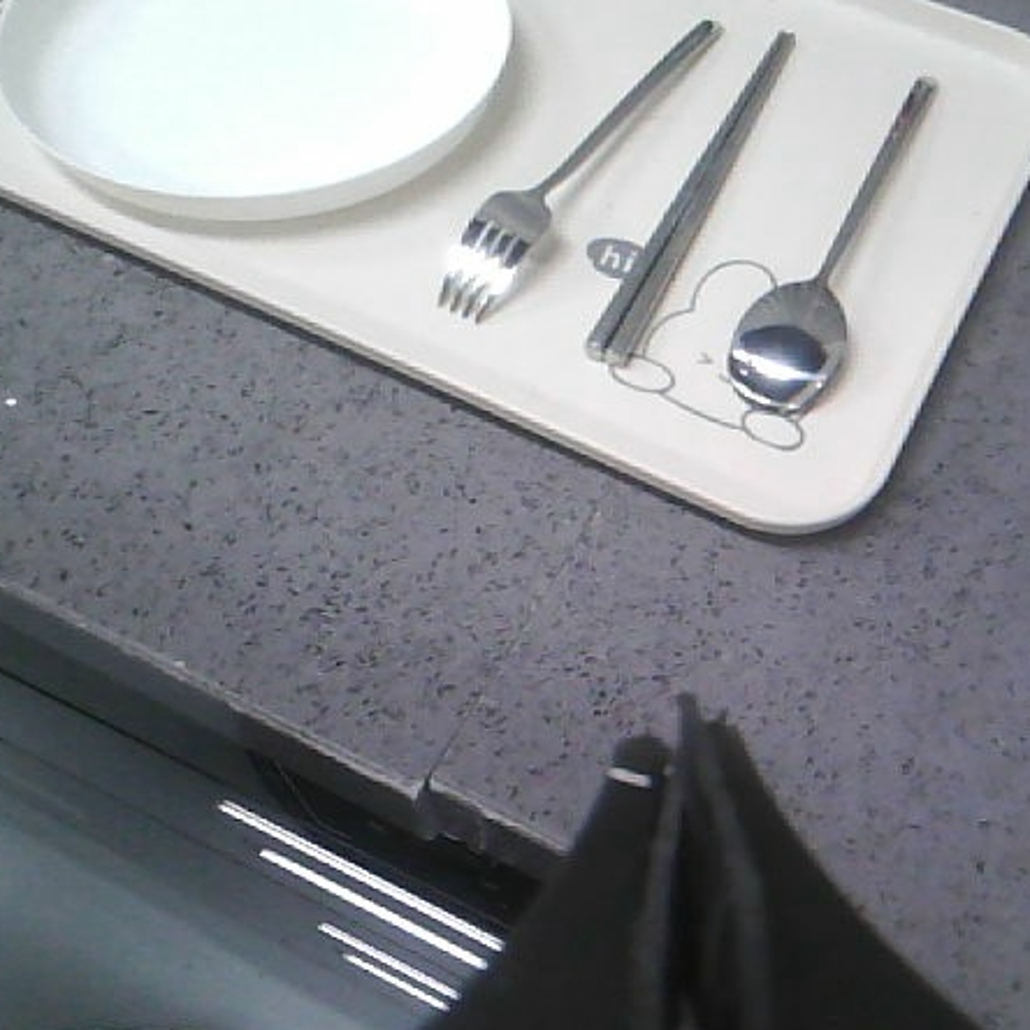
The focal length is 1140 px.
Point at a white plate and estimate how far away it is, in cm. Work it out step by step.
Location: (219, 98)
Edges: (5, 98), (486, 98)
Size in pixels = 486 − 5 = 481 px
Actual size ≈ 16.9 cm
Depth = focal length × actual size ÷ size in pixels = 1140 × 16.9 ÷ 481 = 40.1 cm
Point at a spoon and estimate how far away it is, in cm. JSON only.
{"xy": [787, 358], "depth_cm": 37.6}
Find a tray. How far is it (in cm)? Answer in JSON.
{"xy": [353, 272], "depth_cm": 38.8}
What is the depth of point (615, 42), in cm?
46.4
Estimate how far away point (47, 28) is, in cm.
43.6
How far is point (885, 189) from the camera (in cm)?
42.7
